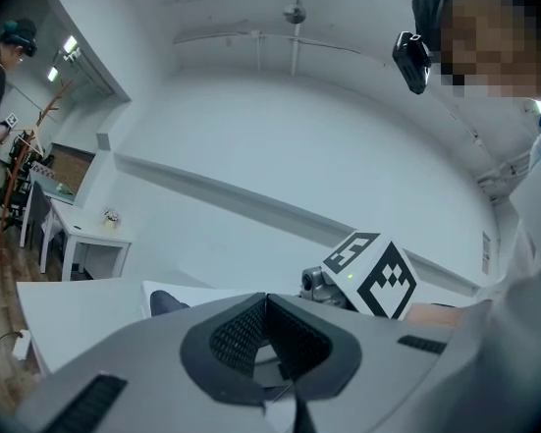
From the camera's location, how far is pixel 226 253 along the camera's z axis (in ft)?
3.38

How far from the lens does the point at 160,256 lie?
3.325 ft

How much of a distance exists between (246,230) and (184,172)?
0.69 metres

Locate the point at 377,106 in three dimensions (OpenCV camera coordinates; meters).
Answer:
(1.025, -1.065, 1.069)

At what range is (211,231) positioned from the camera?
3.492 ft

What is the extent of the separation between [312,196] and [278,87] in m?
1.09

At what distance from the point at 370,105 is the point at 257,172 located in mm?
1275

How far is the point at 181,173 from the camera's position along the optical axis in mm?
1101

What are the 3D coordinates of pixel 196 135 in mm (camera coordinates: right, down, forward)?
(-620, -694, 1104)

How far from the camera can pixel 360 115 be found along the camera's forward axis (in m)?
1.05

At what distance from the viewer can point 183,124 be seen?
1.15 m

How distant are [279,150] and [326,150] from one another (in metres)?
0.34

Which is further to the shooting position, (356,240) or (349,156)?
(349,156)

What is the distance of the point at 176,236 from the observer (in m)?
1.05

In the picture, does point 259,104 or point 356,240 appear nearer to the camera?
point 356,240

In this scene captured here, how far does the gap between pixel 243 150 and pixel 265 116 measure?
0.37m

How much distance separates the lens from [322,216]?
3.098ft

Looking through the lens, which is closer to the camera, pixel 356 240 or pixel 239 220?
pixel 356 240

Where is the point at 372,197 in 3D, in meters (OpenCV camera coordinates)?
(0.727, -0.139, 0.943)

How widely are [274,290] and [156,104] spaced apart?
233.3 centimetres

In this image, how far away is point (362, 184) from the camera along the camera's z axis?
3.150 ft
